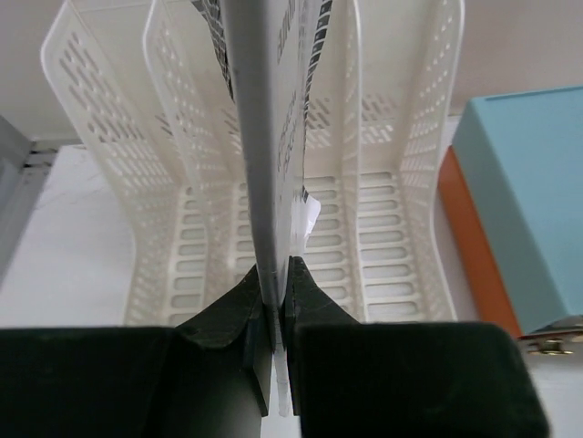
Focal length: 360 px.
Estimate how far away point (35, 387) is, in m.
0.030
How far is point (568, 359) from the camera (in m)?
0.374
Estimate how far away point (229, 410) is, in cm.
6.0
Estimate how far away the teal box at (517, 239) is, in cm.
35.8
